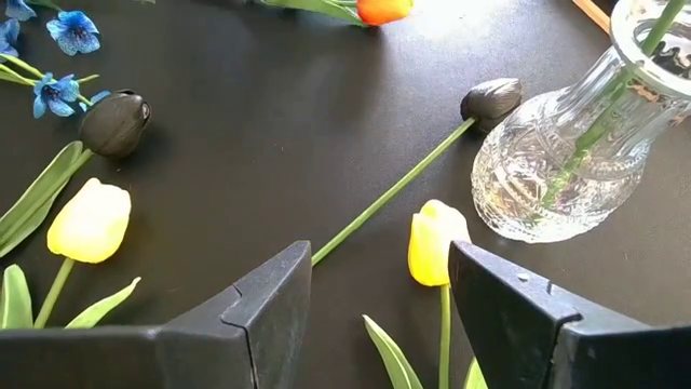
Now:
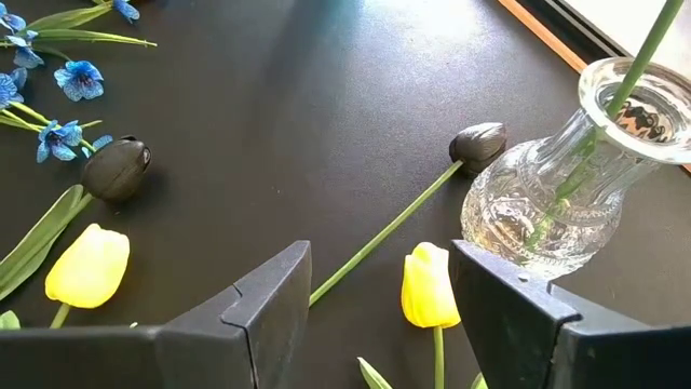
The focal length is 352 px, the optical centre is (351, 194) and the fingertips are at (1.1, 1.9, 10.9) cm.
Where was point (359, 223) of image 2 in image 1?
[365, 182]
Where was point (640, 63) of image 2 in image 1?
out of view
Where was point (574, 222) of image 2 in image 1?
[594, 175]
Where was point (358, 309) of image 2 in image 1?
[364, 267]
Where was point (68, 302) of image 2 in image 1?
[71, 256]
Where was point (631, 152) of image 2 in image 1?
[667, 92]
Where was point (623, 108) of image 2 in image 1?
[658, 48]
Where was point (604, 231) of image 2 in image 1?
[624, 187]
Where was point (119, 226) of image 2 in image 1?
[119, 180]
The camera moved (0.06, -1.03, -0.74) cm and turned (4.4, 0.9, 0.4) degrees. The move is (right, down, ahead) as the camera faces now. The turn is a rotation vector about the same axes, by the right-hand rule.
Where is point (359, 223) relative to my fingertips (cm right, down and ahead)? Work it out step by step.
Match in image 1: (365, 182)
Lens distortion: small
With the camera's turn undone = (365, 182) rotated by (-4.4, -0.9, -0.4) degrees = (359, 209)
Shift in y = 209 − 223 = -14 px
Pixels from centre = 209 − 194 = 15 px
Depth = (focal length × move down − pixels from centre × move ahead) / shift = (352 × (-1.03) − 15 × (-0.74)) / (-14) = (-362.56 − (-11.1)) / (-14) = -351.46 / (-14) = 25.1 cm
Right of the camera = (x − centre x) × depth / focal length = (359 − 351) × 25.1 / 352 = 0.6 cm
Down from the camera = (y − centre y) × depth / focal length = (223 − 194) × 25.1 / 352 = 2.1 cm
Offset = (right, down, depth) − fingertips = (0.6, 2.1, 25.1) − (1.1, 1.9, 10.9) = (-0.5, 0.2, 14.2) cm
If I closed now, would that point be between the fingertips? no
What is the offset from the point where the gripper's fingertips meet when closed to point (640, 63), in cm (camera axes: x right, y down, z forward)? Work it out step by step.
Match in image 1: out of view, so can't triangulate
Estimated depth ≈ 12.0 cm
Right of the camera ≈ 10.0 cm
Down from the camera ≈ -4.5 cm
Offset = (right, down, depth) − fingertips = (10.0, -4.5, 12.0) − (1.1, 1.9, 10.9) = (8.9, -6.4, 1.1) cm
If I closed now, would that point be between the fingertips? no
